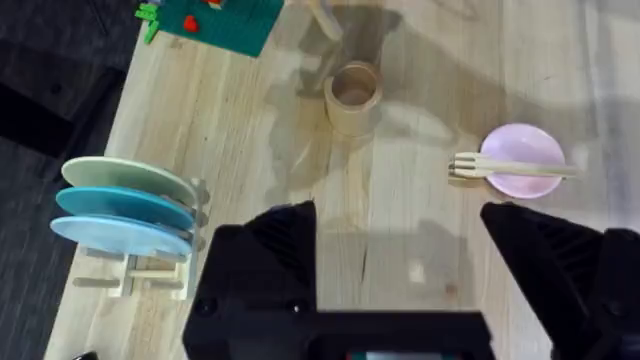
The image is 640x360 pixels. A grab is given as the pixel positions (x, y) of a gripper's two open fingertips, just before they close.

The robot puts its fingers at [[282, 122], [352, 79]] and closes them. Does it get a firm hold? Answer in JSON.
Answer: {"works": false, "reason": "finger_hits_object"}

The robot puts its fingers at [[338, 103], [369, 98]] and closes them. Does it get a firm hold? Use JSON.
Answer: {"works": false, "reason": "too_narrow"}

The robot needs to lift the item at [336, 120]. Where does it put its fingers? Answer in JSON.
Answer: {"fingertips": [[317, 102], [391, 98]]}

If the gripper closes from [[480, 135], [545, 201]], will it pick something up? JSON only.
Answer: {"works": true}

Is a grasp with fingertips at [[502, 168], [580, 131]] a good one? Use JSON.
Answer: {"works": false, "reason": "finger_hits_object"}

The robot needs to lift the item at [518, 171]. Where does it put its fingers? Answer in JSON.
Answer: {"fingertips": [[481, 134], [541, 203]]}

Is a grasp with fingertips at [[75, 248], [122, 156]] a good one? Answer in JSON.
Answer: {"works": true}

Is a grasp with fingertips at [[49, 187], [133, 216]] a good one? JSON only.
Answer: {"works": false, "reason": "finger_hits_object"}

